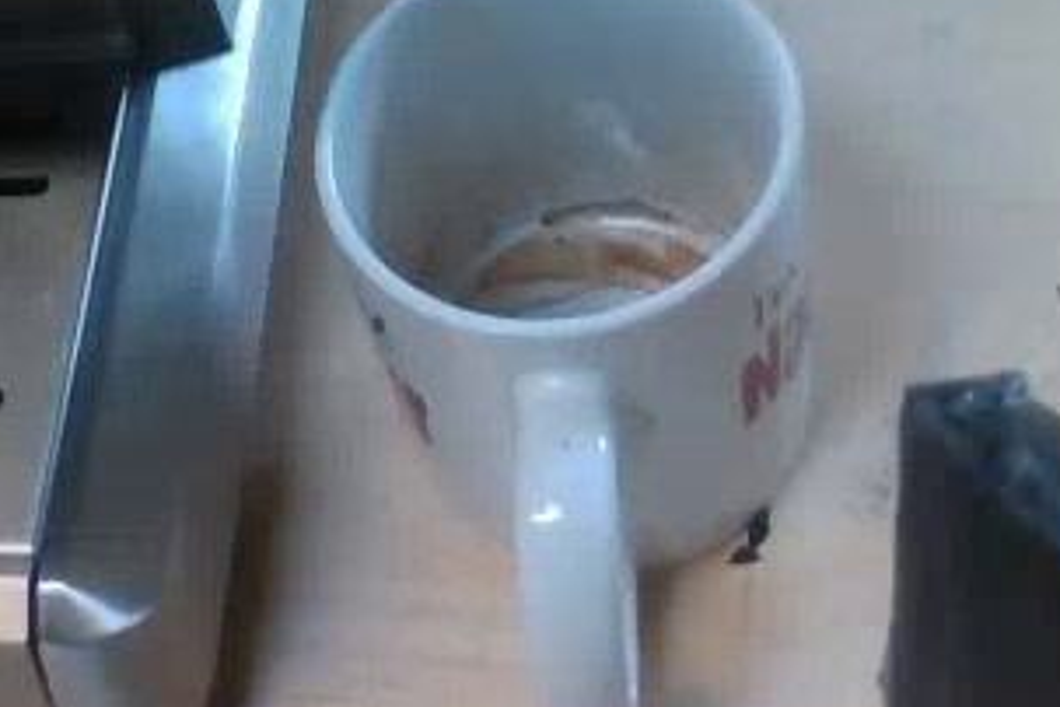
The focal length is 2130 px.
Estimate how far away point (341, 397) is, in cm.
44.8
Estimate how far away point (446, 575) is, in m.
0.421
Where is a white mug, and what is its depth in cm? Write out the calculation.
Position in the image: (547, 85)
Opposite edges: (401, 396), (801, 247)
Apparent span = √((801 − 401)² + (396 − 247)²) = 427 px
Real span ≈ 7.5 cm
Distance from the camera = focal length × real span ÷ apparent span = 2130 × 7.5 ÷ 427 = 37.4 cm
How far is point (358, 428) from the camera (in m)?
0.443
